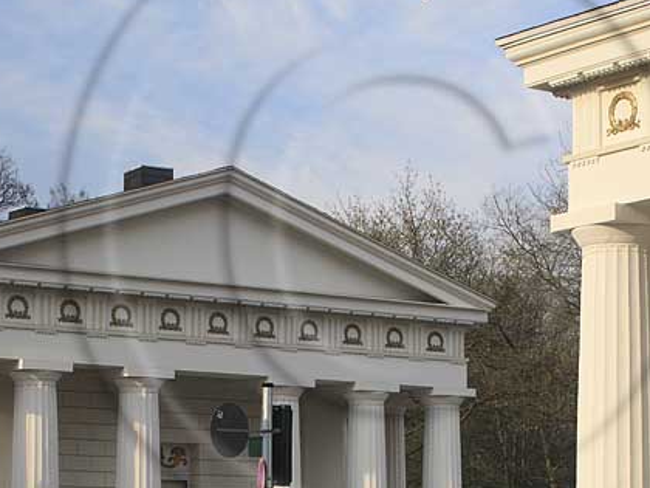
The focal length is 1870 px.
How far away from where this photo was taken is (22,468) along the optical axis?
43380 millimetres

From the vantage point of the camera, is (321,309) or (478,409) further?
(478,409)

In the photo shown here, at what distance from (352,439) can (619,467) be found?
24518 millimetres

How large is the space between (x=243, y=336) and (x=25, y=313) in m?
6.15

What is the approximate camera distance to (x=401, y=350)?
49.2 meters

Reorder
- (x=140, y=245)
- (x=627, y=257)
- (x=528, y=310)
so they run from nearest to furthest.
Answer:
1. (x=627, y=257)
2. (x=140, y=245)
3. (x=528, y=310)

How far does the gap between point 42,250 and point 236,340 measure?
5734mm

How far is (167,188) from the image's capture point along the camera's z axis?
4425cm

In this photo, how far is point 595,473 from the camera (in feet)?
78.1

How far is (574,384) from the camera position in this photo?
5570 cm

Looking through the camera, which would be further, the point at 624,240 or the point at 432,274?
the point at 432,274

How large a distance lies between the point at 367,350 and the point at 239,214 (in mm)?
5010

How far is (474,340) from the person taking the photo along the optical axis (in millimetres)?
61941

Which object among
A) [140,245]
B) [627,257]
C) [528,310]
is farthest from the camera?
[528,310]

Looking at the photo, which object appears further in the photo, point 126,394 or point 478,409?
point 478,409

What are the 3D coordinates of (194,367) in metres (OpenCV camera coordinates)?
(-3.20, 3.03, 45.86)

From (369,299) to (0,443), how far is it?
991 centimetres

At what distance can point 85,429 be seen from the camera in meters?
47.3

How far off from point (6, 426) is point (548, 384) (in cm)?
1757

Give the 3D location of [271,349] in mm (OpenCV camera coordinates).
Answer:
(-1349, 2667, 47412)

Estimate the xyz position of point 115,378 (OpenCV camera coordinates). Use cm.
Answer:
(-505, 325, 4528)

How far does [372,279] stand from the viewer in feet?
159

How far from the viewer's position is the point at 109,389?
1882 inches
